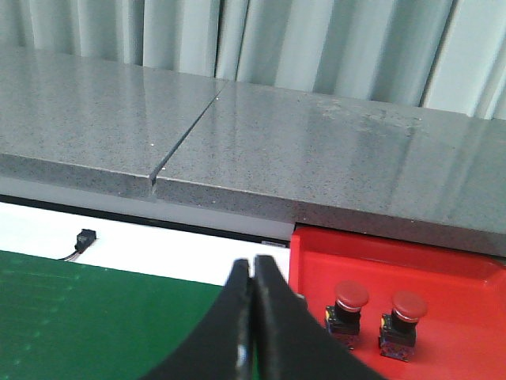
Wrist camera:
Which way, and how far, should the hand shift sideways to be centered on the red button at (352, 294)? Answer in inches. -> 4.2 inches right.
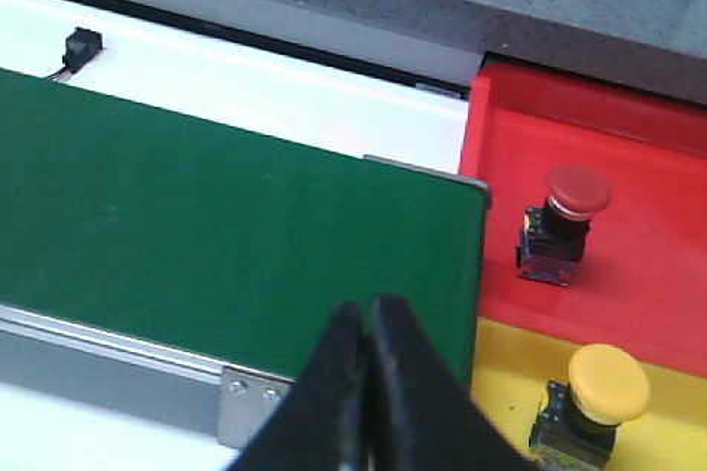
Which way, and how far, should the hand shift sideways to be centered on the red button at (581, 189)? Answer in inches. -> 4.8 inches right.
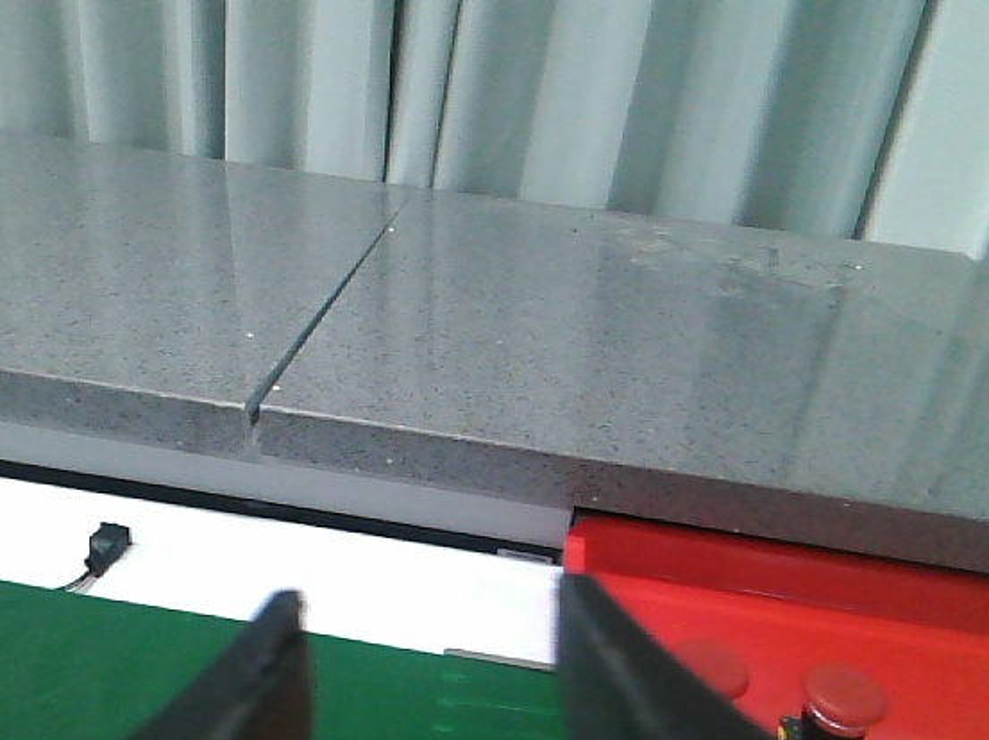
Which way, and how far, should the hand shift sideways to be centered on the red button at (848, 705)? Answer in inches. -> 7.6 inches right.
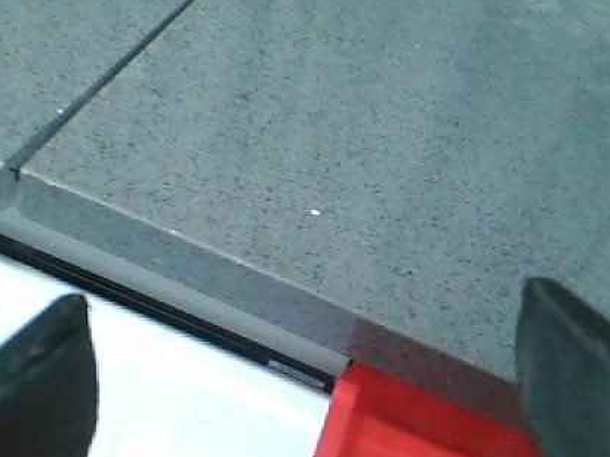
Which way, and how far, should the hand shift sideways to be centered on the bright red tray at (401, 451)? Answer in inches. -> 2.3 inches right.
